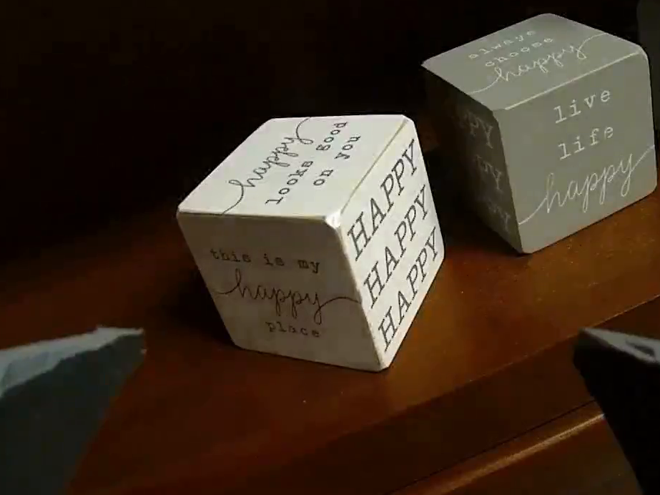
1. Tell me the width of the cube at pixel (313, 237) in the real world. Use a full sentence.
For the cube at pixel (313, 237), the width is 11.1 centimetres.
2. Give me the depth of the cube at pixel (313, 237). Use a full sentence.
In camera coordinates, the cube at pixel (313, 237) has a depth of 25.1 centimetres.
